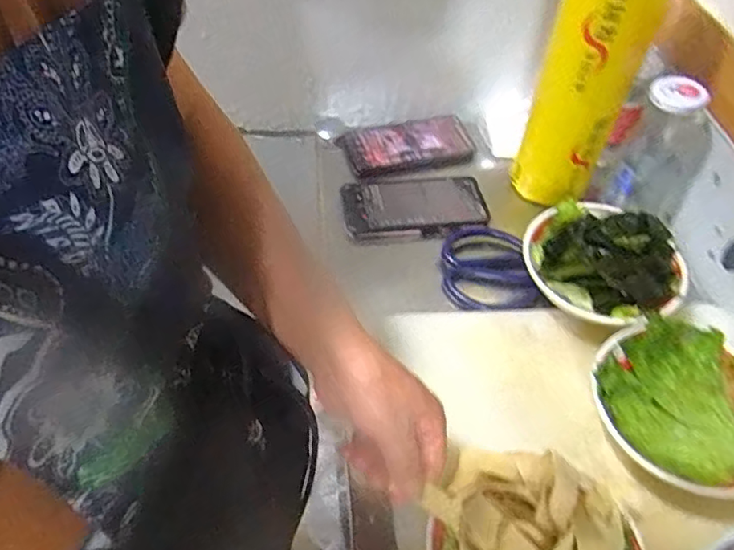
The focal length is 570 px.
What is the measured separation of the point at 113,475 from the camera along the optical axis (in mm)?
204

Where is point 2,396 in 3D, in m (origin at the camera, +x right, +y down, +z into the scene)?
(-0.105, 0.035, 0.160)

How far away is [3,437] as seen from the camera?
162 mm

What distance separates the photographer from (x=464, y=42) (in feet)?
2.249

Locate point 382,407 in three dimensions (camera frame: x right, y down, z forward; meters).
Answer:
(0.010, 0.084, 0.362)

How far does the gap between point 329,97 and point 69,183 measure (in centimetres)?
59.3

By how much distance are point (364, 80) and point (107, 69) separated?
53.8 centimetres

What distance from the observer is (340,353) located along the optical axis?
0.372 metres

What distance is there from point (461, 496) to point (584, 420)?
17.5cm

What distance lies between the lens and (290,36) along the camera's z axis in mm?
704

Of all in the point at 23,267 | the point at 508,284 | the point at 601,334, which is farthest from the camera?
the point at 508,284

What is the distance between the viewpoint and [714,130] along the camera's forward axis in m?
0.596

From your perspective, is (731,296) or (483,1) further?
(483,1)

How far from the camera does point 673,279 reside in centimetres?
53.2

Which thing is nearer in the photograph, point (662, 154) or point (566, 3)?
point (566, 3)

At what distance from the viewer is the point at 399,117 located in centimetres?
76.6

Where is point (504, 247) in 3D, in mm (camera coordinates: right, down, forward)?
(149, -29, 631)

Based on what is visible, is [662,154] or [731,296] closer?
[731,296]

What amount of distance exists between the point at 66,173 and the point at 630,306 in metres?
0.465

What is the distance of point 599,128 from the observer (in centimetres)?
61.7

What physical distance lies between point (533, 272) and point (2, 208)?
454 millimetres

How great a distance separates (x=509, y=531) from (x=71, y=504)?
0.250m

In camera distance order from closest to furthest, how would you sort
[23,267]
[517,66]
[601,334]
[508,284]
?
[23,267] → [601,334] → [508,284] → [517,66]
